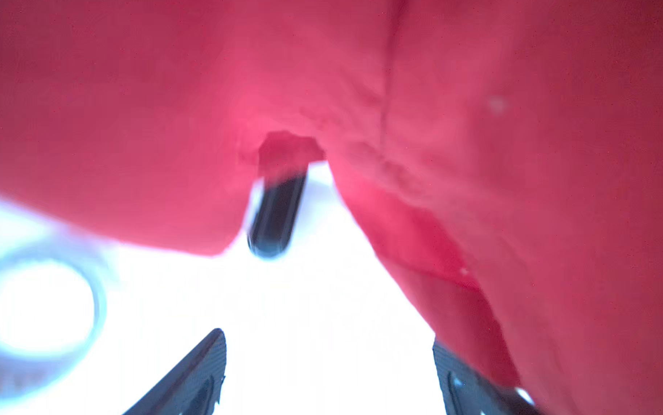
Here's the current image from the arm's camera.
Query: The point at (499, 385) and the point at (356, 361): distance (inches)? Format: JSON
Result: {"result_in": 7.9}
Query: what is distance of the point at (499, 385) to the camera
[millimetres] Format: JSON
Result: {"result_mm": 67}
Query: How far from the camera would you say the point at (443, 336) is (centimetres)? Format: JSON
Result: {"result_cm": 7.8}
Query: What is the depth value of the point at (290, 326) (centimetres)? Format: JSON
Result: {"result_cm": 23.2}
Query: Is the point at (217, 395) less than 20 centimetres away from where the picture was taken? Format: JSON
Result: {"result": true}
